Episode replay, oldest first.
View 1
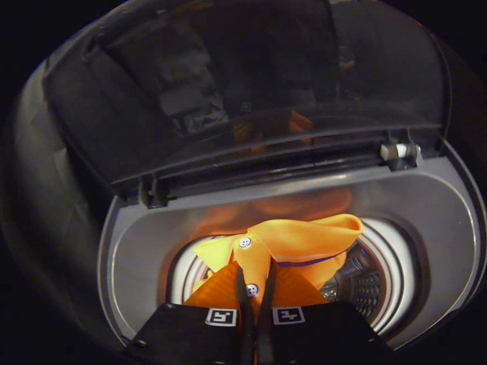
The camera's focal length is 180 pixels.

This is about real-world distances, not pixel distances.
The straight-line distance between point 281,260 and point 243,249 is 0.033 meters.
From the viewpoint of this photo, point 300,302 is 0.076 meters away.
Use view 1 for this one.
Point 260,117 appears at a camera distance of 0.135 meters.
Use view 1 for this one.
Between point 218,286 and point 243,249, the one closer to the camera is point 218,286.
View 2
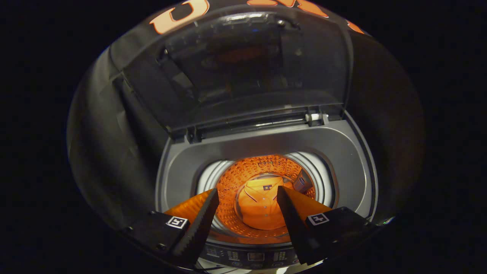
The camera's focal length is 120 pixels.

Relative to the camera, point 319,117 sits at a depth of 0.190 meters.
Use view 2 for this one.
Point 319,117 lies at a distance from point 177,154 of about 0.285 meters.
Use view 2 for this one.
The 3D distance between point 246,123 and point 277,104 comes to 0.071 meters.
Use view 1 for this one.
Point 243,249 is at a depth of 0.138 meters.
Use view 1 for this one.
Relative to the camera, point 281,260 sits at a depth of 0.131 meters.
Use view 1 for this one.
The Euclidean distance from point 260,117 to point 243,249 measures 0.123 meters.
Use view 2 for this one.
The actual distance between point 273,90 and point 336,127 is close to 0.132 meters.
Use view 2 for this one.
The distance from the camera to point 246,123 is 0.234 meters.
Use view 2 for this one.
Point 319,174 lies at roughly 0.220 meters from the camera.
